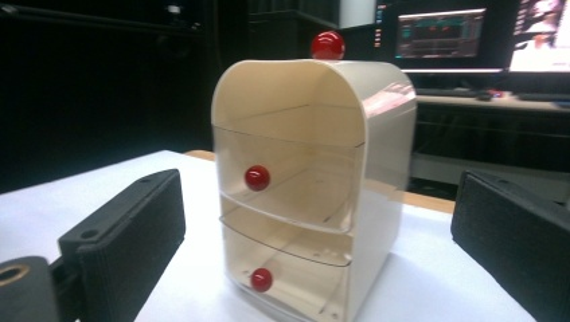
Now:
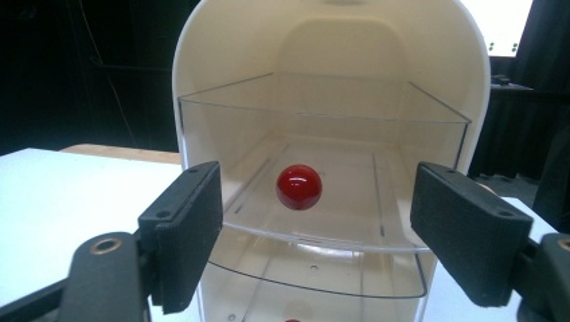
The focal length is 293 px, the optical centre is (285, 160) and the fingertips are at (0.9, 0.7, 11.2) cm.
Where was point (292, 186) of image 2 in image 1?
[250, 176]
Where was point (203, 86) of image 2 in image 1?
[235, 116]
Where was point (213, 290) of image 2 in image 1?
[236, 252]
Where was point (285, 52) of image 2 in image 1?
[319, 90]
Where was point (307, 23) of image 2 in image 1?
[329, 70]
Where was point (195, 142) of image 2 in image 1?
[225, 153]
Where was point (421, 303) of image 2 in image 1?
[346, 272]
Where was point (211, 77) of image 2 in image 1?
[242, 110]
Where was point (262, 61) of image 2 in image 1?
[295, 97]
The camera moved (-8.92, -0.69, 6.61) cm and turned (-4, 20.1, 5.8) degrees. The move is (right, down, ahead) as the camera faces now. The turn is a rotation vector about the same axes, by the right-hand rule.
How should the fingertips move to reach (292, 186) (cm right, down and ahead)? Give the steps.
In image 1: (250, 176)
Lens distortion: small
Without the rotation = (250, 176) rotated by (4, -20.1, -5.8) degrees = (138, 165)
Disparity in x = 138 - 292 = -154 px
Pixels from centre = 138 - 285 = -147 px
Depth = (focal length * move right - pixels from centre * move ahead) / disparity = (293 * (-8.92) - (-147) * 6.61) / (-154) = (-2613.56 - (-971.67)) / (-154) = -1641.89 / (-154) = 10.7 cm
Right of the camera = (x - centre x) * depth / focal length = (292 - 285) * 10.7 / 293 = 0.3 cm
Down from the camera = (y - centre y) * depth / focal length = (186 - 160) * 10.7 / 293 = 0.9 cm
Offset = (right, down, depth) - fingertips = (0.3, 0.9, 10.7) - (0.9, 0.7, 11.2) = (-0.6, 0.2, -0.5) cm
Between the fingers? yes
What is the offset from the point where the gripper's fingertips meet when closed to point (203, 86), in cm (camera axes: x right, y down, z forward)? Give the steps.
In image 1: (235, 116)
Lens distortion: small
Without the rotation = (235, 116) rotated by (4, -20.1, -5.8) degrees = (109, 99)
Disparity in x = 109 - 203 = -94 px
Pixels from centre = 109 - 285 = -176 px
Depth = (focal length * move right - pixels from centre * move ahead) / disparity = (293 * (-8.92) - (-176) * 6.61) / (-94) = (-2613.56 - (-1163.36)) / (-94) = -1450.2 / (-94) = 15.4 cm
Right of the camera = (x - centre x) * depth / focal length = (203 - 285) * 15.4 / 293 = -4.3 cm
Down from the camera = (y - centre y) * depth / focal length = (86 - 160) * 15.4 / 293 = -3.9 cm
Offset = (right, down, depth) - fingertips = (-4.3, -3.9, 15.4) - (0.9, 0.7, 11.2) = (-5.2, -4.6, 4.2) cm
Between the fingers? no
